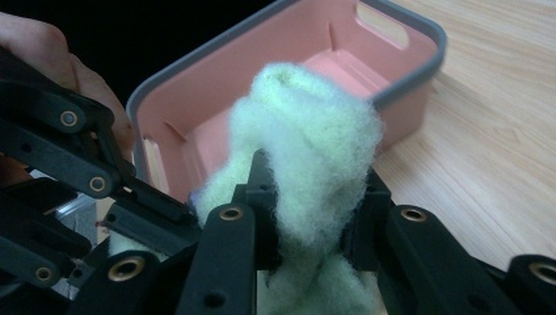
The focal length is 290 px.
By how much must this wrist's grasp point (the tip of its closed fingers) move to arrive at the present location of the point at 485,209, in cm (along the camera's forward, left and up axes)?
(10.8, -15.4, -3.4)

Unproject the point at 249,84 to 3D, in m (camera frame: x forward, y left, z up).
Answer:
(0.366, 0.035, 0.093)

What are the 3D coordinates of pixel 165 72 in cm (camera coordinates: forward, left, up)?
(31.6, 12.4, 9.4)

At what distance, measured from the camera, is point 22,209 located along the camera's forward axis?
0.111 m

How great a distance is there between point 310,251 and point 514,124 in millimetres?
270

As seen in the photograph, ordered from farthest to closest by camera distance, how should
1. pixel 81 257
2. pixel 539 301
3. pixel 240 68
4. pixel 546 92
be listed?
pixel 240 68 > pixel 546 92 > pixel 81 257 > pixel 539 301

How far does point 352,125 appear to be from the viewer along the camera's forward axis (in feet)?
0.235

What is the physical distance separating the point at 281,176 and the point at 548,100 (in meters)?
0.304

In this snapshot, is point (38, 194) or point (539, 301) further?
point (38, 194)

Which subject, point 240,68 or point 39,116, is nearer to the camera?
point 39,116

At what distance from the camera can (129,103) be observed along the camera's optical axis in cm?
30.2

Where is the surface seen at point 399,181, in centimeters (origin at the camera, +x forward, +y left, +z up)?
(25.5, -10.9, -2.2)

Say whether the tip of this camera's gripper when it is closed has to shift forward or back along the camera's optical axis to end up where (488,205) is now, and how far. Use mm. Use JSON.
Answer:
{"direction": "forward", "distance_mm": 109}

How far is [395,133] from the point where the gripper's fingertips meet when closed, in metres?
0.178

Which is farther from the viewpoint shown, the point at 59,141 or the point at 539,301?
the point at 59,141

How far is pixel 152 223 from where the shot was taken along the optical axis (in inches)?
3.27

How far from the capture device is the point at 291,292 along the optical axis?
84 mm

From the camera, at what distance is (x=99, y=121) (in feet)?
0.312

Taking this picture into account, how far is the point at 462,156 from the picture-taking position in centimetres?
24.9

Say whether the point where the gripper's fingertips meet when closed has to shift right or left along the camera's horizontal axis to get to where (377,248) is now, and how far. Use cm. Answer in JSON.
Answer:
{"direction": "right", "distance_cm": 1.9}

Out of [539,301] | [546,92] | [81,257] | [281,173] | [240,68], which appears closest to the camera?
[539,301]

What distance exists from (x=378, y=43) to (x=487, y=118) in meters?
0.126

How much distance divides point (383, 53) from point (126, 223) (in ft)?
0.960

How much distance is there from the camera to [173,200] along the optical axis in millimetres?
100

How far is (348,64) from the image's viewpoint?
0.350 metres

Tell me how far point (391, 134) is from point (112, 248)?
230 millimetres

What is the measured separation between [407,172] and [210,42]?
0.246 m
